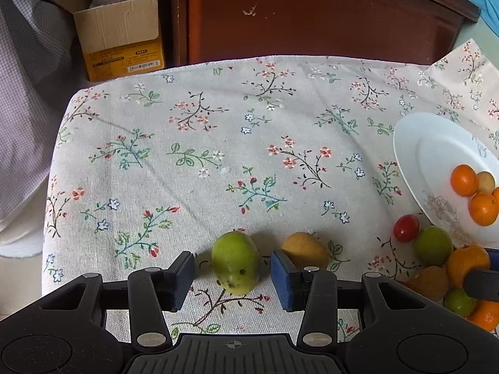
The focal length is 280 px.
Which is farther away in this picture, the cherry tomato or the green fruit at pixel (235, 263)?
the cherry tomato
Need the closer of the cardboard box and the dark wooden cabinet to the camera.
the dark wooden cabinet
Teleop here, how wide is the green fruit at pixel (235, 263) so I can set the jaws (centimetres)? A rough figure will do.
roughly 3cm
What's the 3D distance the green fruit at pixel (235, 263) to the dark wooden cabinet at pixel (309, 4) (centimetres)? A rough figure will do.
roughly 29cm
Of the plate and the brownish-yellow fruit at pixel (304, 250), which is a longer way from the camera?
the plate
